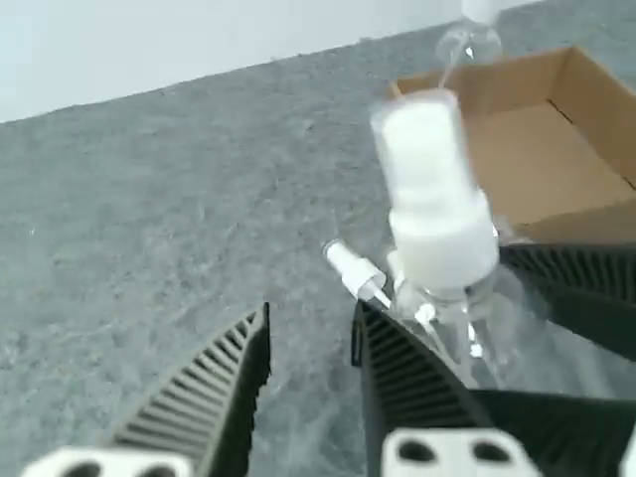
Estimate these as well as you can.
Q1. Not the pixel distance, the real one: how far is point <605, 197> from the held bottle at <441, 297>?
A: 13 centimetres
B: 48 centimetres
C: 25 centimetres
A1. C

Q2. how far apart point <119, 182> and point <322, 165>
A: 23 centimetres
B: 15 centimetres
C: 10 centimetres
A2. B

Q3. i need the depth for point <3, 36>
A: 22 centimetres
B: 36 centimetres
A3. B

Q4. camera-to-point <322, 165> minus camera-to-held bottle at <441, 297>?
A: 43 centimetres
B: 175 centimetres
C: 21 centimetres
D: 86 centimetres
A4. C

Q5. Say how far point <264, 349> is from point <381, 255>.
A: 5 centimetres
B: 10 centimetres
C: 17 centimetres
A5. C

